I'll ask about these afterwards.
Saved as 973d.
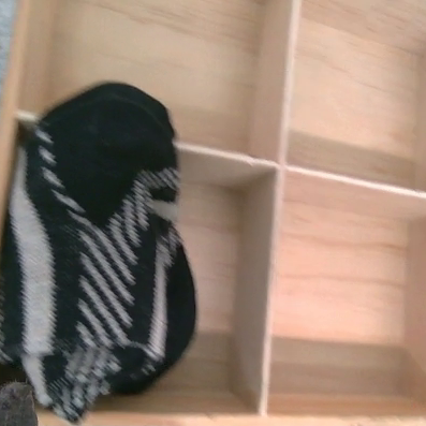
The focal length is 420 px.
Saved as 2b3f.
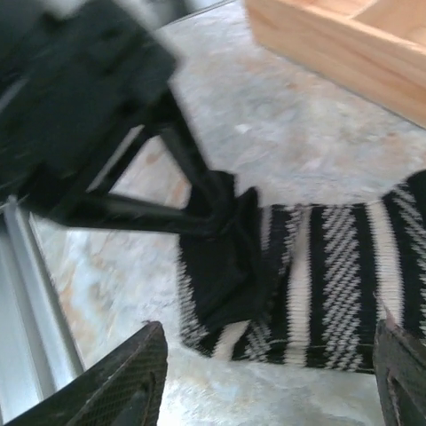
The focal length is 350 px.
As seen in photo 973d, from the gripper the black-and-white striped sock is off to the left.
